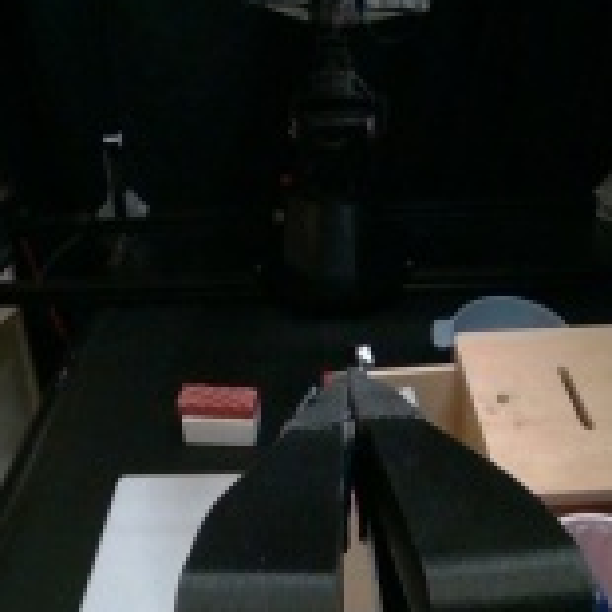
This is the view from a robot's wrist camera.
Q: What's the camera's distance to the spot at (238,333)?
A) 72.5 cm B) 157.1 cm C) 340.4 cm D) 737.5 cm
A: A)
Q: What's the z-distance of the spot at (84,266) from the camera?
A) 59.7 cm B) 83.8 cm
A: B)
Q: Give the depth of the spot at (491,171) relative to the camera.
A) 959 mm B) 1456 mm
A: A)
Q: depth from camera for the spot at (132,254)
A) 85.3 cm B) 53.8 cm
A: A)
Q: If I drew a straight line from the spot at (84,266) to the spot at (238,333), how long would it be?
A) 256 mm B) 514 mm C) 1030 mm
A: A)
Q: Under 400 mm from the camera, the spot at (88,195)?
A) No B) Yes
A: A)
